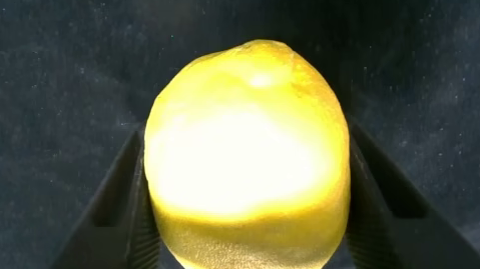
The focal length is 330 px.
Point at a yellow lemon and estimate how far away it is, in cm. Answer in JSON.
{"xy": [248, 136], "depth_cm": 7.8}
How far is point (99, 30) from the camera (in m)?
0.10
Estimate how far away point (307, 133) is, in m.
0.08
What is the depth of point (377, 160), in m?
0.09
